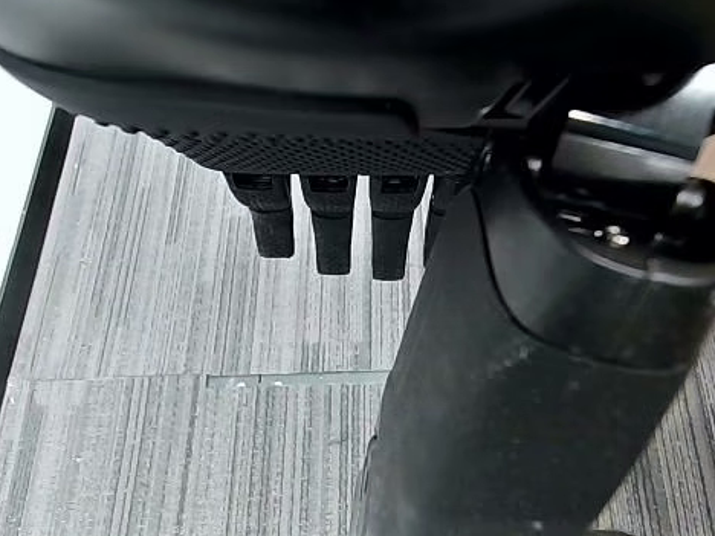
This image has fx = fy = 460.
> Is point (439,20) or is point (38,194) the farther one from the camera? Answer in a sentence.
Checking point (439,20) against point (38,194), the farther from the camera turns out to be point (38,194).
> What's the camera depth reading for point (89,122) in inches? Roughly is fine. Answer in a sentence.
Point (89,122) is at a depth of 34 inches.
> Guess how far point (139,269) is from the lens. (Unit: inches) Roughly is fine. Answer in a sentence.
The distance between the lens and point (139,269) is 29 inches.
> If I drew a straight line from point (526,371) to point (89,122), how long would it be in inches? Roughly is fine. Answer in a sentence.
The distance from point (526,371) to point (89,122) is 39 inches.
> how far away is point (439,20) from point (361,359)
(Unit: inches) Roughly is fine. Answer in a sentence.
The actual distance between point (361,359) and point (439,20) is close to 23 inches.
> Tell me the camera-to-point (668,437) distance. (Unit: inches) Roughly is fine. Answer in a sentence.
From the viewpoint of this photo, point (668,437) is 20 inches away.
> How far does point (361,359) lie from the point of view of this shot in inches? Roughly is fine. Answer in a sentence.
Measured from the camera, point (361,359) is 24 inches away.
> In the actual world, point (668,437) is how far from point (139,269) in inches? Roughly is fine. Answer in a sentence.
Point (668,437) and point (139,269) are 29 inches apart.
